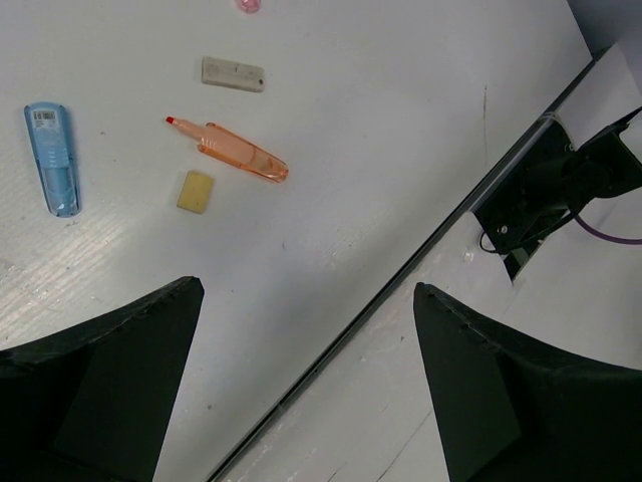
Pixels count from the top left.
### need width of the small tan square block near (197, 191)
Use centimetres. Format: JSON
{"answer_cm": 2.3}

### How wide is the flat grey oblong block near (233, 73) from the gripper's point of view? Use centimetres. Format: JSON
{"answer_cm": 2.4}

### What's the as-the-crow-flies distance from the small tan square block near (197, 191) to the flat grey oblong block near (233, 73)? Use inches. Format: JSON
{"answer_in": 4.3}

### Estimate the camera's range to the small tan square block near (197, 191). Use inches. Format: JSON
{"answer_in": 13.2}

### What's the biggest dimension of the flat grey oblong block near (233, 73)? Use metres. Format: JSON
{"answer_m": 0.056}

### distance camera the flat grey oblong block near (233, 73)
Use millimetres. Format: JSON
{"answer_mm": 348}

